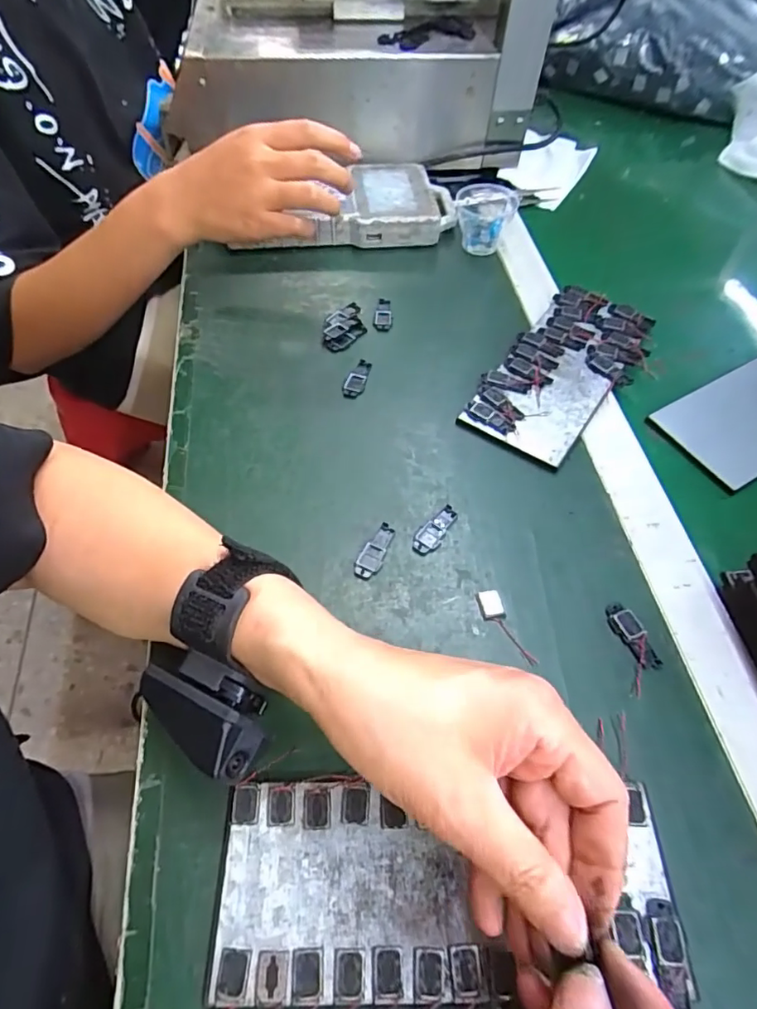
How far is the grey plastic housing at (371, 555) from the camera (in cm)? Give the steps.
Edge pixels: (388, 525), (360, 579)
Physical size ≈ 3.9 cm
Size in the image = √((388 - 360)² + (579 - 525)²) = 61 px
Focal length ≈ 530 px
Distance = focal length · physical size / size in the image = 530 · 3.9 / 61 = 33.9 cm
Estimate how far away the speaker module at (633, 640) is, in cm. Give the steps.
Edge pixels: (609, 605), (659, 668)
Physical size ≈ 4.7 cm
Size in the image = √((659 - 609)² + (668 - 605)²) = 80 px
Distance = focal length · physical size / size in the image = 530 · 4.7 / 80 = 31.1 cm
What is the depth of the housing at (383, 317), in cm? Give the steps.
Edge pixels: (385, 298), (381, 332)
Physical size ≈ 3.0 cm
Size in the image = √((385 - 381)² + (332 - 298)²) = 34 px
Distance = focal length · physical size / size in the image = 530 · 3.0 / 34 = 46.8 cm
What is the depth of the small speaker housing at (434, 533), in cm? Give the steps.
Edge pixels: (414, 551), (457, 513)
Physical size ≈ 3.8 cm
Size in the image = √((457 - 414)² + (551 - 513)²) = 57 px
Distance = focal length · physical size / size in the image = 530 · 3.8 / 57 = 35.3 cm
